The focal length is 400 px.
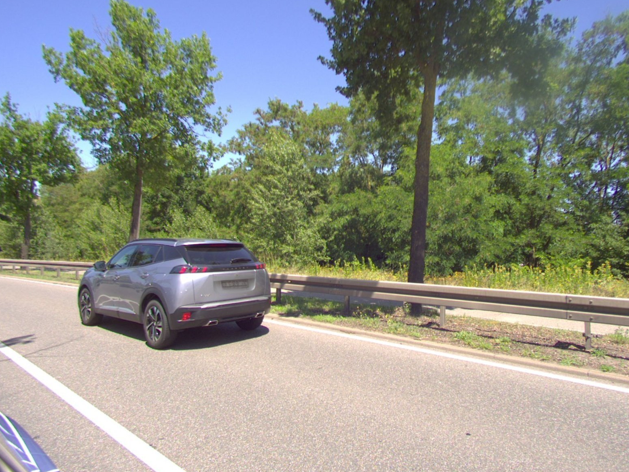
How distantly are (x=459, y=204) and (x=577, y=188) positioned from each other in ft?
18.9

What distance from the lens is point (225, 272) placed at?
15.8ft

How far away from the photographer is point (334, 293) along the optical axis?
24.3ft

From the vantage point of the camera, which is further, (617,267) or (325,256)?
(325,256)

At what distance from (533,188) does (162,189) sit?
16064mm

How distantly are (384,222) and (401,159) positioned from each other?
5328 mm

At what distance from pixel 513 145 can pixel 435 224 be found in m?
5.96

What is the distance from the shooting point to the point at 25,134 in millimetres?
21281

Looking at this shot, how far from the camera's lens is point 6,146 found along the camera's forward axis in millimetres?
21493

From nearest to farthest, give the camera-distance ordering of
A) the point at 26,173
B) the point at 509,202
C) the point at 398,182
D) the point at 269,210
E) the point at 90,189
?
the point at 509,202, the point at 398,182, the point at 269,210, the point at 26,173, the point at 90,189

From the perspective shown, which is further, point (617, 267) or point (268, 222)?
point (268, 222)

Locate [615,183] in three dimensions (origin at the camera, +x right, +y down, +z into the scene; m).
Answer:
(14.43, -2.43, 18.53)

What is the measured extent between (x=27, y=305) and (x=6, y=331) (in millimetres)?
3507

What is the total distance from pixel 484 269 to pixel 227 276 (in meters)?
13.3

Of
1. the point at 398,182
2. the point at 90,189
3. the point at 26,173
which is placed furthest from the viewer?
the point at 90,189

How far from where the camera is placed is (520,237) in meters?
18.6

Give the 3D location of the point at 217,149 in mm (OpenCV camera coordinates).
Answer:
(-3394, -2958, 14439)

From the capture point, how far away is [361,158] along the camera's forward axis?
2902 cm

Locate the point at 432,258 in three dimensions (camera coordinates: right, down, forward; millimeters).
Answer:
(4556, 851, 15293)

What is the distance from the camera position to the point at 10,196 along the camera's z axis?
22.9m

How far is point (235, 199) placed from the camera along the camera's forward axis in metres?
30.4

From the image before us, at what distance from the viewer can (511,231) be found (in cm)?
1794

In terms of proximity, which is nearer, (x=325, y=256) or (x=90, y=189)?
(x=325, y=256)
